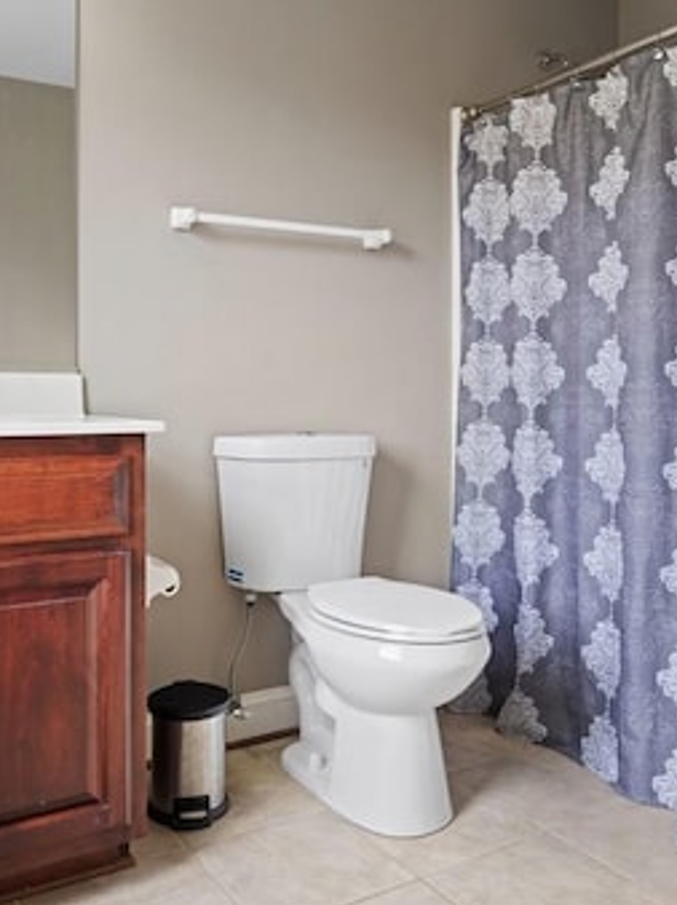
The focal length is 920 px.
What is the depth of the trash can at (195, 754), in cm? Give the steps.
Opposite edges: (189, 679), (189, 829)
Real size: about 32.1 cm
Apparent size = 829 - 679 = 150 px
Distance from the camera = focal length * real size / apparent size = 920 * 32.1 / 150 = 196.9 cm
